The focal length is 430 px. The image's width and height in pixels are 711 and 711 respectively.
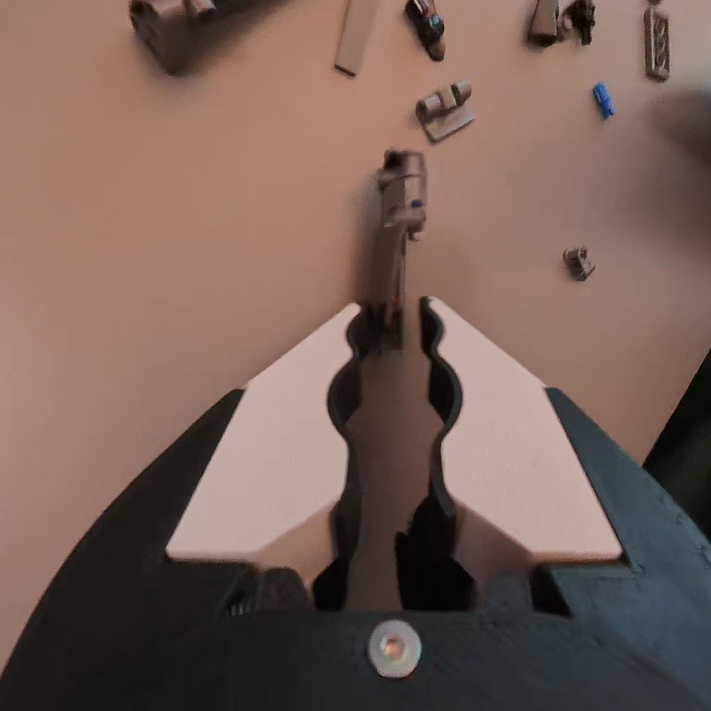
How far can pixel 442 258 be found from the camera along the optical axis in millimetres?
167

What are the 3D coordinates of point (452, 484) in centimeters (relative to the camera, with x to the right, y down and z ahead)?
(1.7, 2.2, 7.2)

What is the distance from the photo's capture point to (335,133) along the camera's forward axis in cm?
15.1

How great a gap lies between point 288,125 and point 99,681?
0.146m

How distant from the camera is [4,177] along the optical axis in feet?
0.395

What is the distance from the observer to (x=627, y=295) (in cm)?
20.5

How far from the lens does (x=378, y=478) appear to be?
0.159 m

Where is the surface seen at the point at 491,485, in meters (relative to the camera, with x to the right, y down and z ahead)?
(0.024, 0.022, 0.071)

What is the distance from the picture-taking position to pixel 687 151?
0.220 metres

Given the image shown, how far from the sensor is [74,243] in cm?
12.6

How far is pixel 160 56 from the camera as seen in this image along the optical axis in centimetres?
12.6

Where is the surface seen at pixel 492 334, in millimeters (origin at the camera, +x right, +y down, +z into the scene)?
(60, -9, 177)

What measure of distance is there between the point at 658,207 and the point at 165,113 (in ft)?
0.760

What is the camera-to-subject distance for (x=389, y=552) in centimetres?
16.1
